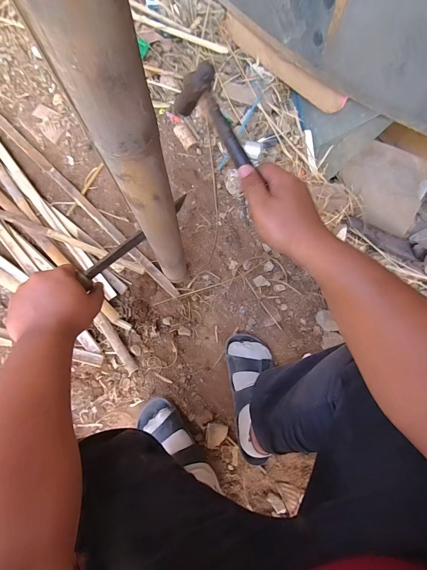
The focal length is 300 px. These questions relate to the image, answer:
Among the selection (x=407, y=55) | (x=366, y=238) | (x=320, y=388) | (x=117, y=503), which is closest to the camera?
(x=117, y=503)

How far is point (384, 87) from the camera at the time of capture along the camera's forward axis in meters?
0.562

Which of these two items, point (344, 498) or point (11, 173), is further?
point (11, 173)

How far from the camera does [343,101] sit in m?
0.650

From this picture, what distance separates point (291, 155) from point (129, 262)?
1.590 ft

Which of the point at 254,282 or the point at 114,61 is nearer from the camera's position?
the point at 114,61

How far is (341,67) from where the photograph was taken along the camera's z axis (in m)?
0.599

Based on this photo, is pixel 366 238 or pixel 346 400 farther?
pixel 366 238

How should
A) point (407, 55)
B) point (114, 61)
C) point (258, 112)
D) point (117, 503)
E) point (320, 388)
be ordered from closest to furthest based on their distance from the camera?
point (114, 61)
point (117, 503)
point (320, 388)
point (407, 55)
point (258, 112)

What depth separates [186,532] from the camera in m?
0.314

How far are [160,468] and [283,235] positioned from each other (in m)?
0.300

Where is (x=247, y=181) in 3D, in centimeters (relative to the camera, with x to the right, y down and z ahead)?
(3.9, -11.7, 33.7)

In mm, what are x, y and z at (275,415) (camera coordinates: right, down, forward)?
(110, 230, 523)

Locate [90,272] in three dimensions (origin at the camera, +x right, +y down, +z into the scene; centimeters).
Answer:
(-17.8, -1.8, 42.8)

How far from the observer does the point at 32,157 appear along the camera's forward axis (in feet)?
2.671

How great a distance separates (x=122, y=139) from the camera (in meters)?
0.253

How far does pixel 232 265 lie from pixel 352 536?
0.536 m

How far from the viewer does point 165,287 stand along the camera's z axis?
27.63 inches

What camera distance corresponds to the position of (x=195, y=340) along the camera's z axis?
0.708 m

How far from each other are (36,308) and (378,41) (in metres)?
0.700

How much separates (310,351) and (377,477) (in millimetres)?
383

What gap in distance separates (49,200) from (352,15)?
772 mm

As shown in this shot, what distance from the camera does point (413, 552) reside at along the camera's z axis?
0.286 meters
